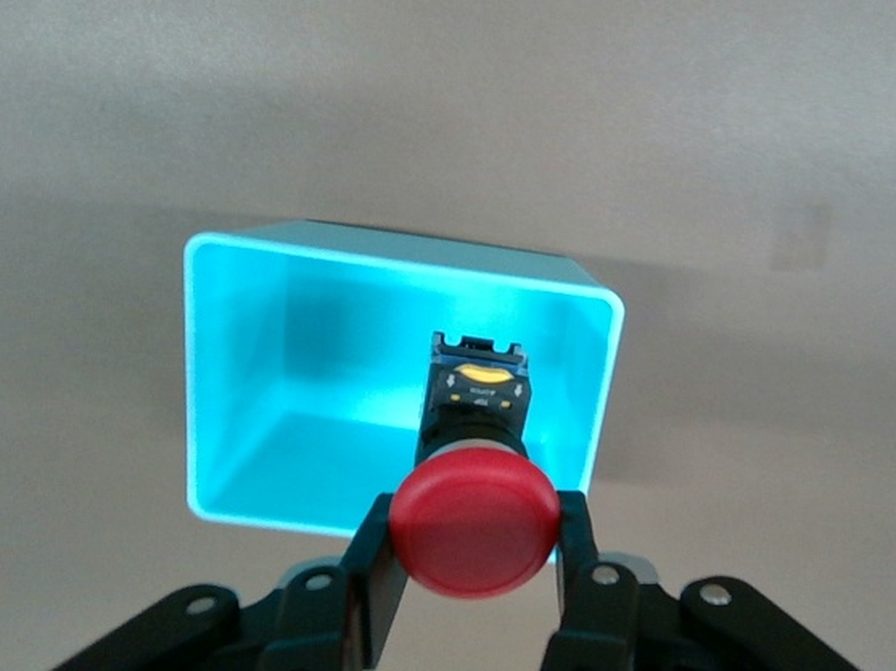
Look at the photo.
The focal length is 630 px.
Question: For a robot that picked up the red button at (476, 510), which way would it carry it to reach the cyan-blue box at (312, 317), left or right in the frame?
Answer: Left

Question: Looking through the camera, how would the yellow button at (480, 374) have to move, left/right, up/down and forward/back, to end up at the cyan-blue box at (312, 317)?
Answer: Left by 8.2 centimetres, up by 1.0 centimetres and forward by 11.0 centimetres

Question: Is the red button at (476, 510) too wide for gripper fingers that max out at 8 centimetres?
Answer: No

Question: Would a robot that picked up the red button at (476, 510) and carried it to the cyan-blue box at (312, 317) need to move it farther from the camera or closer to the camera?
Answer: Farther

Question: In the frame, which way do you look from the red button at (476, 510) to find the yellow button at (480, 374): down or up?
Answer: Up

